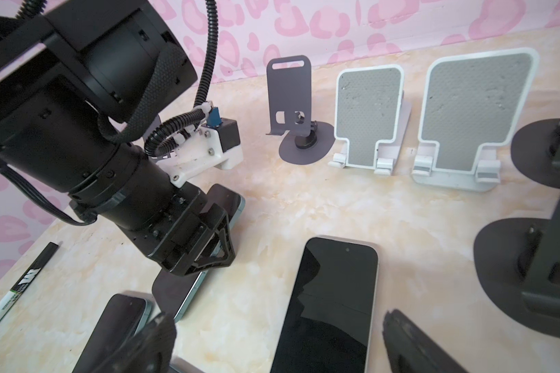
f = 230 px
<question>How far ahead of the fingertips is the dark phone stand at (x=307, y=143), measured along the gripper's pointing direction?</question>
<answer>10 in</answer>
